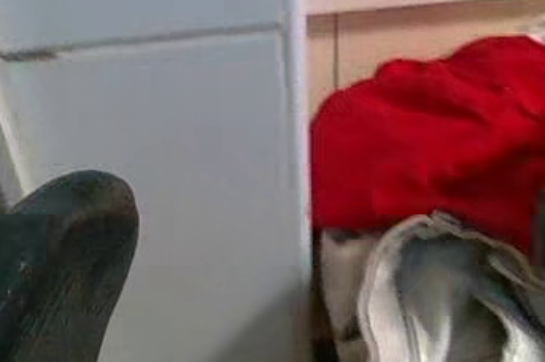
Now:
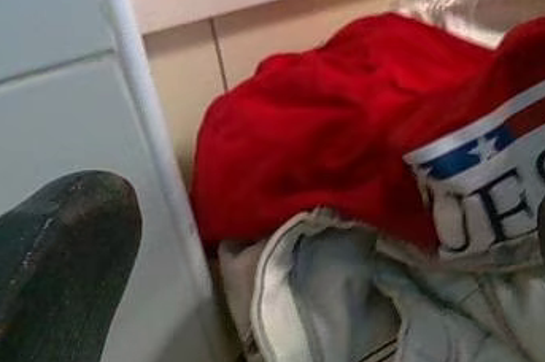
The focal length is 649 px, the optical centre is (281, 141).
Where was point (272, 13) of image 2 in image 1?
[397, 18]
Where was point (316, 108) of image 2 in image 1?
[440, 116]
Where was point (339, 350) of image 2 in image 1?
[435, 355]
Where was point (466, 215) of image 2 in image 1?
out of view
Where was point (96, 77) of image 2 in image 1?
[257, 46]
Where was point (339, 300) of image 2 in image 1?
[441, 307]
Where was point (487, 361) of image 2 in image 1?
out of view
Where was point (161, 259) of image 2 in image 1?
[273, 235]
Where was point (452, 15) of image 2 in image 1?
out of view
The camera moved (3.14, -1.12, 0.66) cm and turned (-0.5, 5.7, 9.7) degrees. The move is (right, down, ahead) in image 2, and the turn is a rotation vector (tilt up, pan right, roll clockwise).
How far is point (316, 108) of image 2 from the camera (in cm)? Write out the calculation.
Same point in image 1: (440, 116)
Lens distortion: small
With the camera's turn undone = (440, 116) rotated by (0.5, -5.7, -9.7) degrees = (367, 90)
Disparity in x = 367 - 316 = 51 px
Pixels from centre = 367 - 281 = 86 px
Depth = (focal length × move right - pixels from centre × move ahead) / disparity = (649 × 3.14 - 86 × 0.66) / 51 = (2037.86 - 56.76) / 51 = 1981.1 / 51 = 38.8 cm
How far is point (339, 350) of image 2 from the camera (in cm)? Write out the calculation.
Same point in image 1: (435, 355)
Lens distortion: small
With the camera's turn undone = (435, 355) rotated by (0.5, -5.7, -9.7) degrees = (400, 321)
Disparity in x = 400 - 339 = 61 px
Pixels from centre = 400 - 281 = 119 px
Depth = (focal length × move right - pixels from centre × move ahead) / disparity = (649 × 3.14 - 119 × 0.66) / 61 = (2037.86 - 78.54) / 61 = 1959.32 / 61 = 32.1 cm
